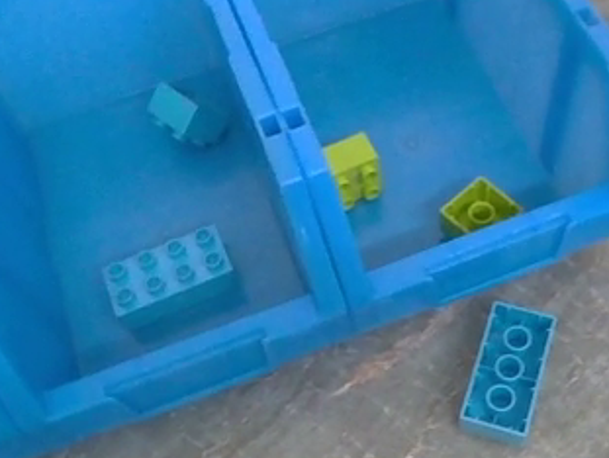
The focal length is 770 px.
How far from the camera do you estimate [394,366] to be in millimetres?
389

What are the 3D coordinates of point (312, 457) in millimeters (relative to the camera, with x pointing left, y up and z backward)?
(-4, -112, -370)

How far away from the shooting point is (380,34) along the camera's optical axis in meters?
0.509

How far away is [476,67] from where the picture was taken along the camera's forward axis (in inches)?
19.01

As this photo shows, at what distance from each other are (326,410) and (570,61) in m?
0.208

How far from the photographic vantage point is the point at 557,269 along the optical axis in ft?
1.327

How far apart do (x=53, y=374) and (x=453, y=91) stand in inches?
11.00

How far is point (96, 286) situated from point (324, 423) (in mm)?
151

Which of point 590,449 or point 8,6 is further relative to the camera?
point 8,6

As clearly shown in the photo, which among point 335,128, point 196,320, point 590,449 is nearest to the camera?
point 590,449

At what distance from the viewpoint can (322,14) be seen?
1.658 ft

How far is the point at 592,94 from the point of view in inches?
13.92

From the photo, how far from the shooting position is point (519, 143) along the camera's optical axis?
0.446m

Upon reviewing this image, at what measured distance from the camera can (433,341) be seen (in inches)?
15.46

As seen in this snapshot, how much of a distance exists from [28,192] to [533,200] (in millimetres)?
284

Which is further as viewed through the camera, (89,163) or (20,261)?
(89,163)

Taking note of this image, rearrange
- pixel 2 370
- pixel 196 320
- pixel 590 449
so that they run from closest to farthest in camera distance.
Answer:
pixel 2 370, pixel 590 449, pixel 196 320

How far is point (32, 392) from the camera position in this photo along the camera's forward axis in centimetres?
33.9

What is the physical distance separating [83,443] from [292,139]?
0.626 feet

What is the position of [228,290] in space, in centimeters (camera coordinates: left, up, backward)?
(4.0, -3.4, -42.2)

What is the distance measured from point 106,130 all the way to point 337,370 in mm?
218

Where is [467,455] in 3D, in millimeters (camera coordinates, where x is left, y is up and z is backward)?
(-78, -109, -358)

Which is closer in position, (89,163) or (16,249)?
(16,249)
